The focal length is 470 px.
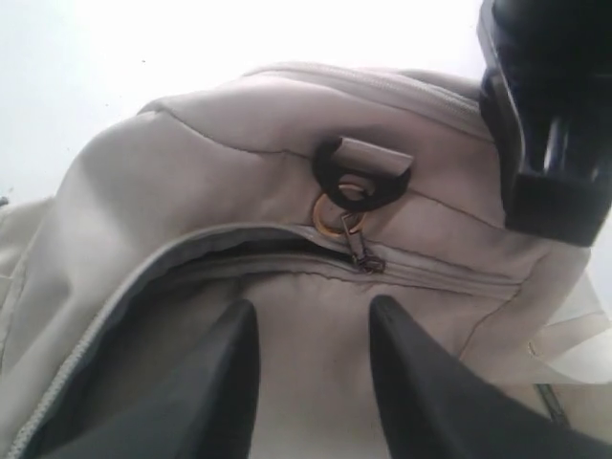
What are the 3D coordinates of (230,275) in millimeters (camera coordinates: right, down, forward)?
(-35, 32, 225)

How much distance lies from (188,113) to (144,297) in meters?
0.09

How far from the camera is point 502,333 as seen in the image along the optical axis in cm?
25.1

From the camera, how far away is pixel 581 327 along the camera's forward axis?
311mm

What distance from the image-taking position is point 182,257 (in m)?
0.18

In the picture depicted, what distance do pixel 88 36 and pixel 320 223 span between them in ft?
1.03

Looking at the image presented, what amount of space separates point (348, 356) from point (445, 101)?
0.428ft

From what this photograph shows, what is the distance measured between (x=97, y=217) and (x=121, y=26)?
0.33 m

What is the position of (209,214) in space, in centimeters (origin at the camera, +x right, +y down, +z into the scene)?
(-3.7, 0.2, 18.1)

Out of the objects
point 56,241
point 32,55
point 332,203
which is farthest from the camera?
point 32,55

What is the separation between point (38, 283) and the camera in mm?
154

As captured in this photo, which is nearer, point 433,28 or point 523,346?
point 523,346

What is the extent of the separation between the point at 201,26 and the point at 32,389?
1.286 ft

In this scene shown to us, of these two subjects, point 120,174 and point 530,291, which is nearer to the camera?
point 120,174

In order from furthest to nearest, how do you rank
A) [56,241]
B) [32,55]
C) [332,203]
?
1. [32,55]
2. [332,203]
3. [56,241]

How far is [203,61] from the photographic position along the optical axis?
42.8 centimetres

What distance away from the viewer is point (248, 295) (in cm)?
22.6

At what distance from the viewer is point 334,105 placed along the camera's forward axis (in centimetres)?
19.5

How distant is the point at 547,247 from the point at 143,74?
0.34 meters

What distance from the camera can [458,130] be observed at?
0.20 m

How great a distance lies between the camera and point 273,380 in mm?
226

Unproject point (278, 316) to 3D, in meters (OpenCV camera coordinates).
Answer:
(-0.013, 0.052, 0.228)
